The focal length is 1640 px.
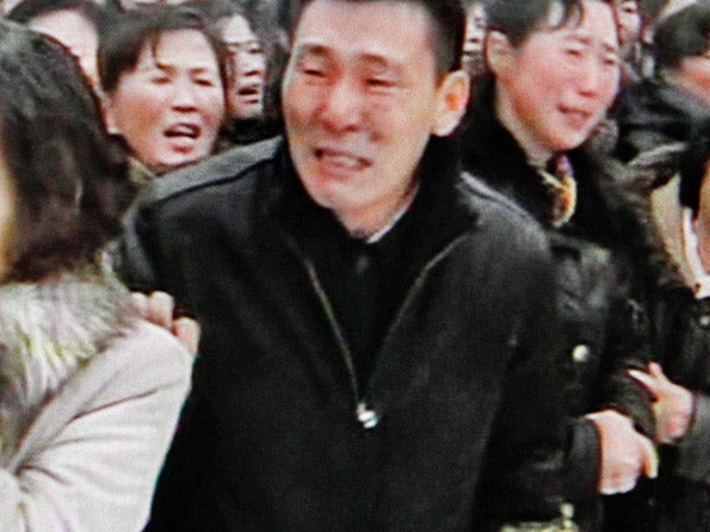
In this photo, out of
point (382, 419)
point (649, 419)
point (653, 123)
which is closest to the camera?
point (382, 419)

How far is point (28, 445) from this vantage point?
138 cm

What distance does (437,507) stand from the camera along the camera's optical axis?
165 centimetres

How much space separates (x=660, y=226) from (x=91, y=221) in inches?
45.5

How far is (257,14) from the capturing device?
3.77 m

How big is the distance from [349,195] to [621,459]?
61 centimetres

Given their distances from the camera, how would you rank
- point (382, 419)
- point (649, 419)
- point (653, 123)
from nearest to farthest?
1. point (382, 419)
2. point (649, 419)
3. point (653, 123)

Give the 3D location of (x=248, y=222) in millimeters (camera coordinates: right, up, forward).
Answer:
(-107, 44, 1655)

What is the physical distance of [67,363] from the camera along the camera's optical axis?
54.5 inches

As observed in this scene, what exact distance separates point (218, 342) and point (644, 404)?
0.74m

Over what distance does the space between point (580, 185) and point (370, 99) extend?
65 centimetres

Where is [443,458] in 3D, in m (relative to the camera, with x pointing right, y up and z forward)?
(0.09, -0.19, 1.64)

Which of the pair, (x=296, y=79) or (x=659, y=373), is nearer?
(x=296, y=79)

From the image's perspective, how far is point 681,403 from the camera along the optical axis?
2222 millimetres

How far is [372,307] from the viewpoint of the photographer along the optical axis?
5.36 ft

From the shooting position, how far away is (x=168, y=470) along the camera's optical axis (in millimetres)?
1653

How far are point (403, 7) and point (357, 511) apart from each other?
50cm

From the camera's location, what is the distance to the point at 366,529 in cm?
161

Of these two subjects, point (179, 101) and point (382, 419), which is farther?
point (179, 101)

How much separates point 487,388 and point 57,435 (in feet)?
1.57

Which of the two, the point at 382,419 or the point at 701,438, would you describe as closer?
the point at 382,419

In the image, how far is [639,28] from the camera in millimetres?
3843

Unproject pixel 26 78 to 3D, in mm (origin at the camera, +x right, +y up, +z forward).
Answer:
(-283, 162, 1406)
